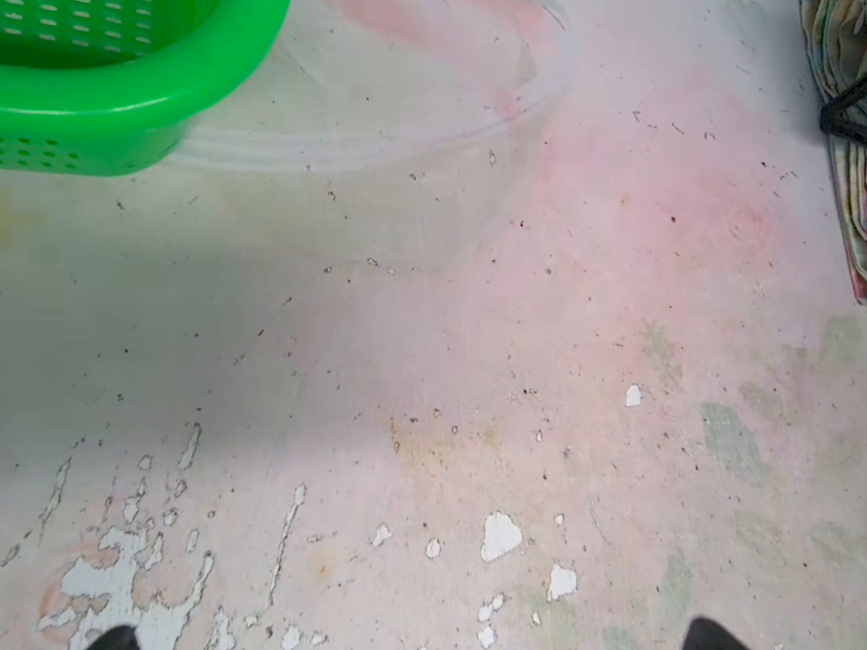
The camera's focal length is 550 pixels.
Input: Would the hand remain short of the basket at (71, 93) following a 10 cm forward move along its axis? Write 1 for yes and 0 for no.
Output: 0
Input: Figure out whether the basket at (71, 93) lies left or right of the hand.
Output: Left.
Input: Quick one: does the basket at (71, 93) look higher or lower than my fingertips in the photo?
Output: Higher.
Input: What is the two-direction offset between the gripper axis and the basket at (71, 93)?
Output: 7.8 cm to the left, then 7.5 cm up.
